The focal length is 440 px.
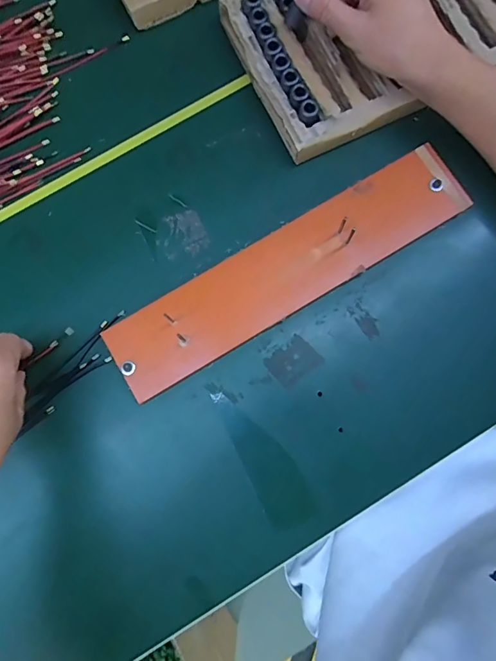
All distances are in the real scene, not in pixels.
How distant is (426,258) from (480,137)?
11.0 cm

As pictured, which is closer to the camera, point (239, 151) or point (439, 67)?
point (439, 67)

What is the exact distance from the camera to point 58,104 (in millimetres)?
429

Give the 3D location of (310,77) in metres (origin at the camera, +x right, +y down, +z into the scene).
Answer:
(0.056, -0.230, 0.398)

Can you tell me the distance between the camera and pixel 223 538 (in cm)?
36.7

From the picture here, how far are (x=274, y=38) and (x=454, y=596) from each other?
45.1 cm

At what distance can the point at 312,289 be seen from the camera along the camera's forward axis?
387 millimetres

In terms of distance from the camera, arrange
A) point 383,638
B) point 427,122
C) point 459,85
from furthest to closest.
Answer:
point 427,122 → point 459,85 → point 383,638

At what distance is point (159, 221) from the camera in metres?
0.408

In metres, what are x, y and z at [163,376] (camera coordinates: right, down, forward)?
(-0.072, 0.039, 0.375)

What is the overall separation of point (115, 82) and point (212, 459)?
1.244ft

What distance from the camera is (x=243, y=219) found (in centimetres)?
41.0

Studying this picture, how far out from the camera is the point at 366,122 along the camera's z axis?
396 mm

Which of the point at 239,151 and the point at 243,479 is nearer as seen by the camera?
the point at 243,479

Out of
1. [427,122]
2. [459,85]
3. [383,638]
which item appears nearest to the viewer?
[383,638]

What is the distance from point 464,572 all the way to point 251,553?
0.555 feet

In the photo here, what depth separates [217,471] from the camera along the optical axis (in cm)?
37.7

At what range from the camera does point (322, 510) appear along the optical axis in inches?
14.15

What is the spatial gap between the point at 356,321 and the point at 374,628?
22.9 cm

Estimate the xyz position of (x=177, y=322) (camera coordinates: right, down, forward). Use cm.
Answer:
(-6.2, -0.7, 38.0)

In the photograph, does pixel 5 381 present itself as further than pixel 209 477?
No

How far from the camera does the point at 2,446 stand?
0.289 meters

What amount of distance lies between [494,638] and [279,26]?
0.480m
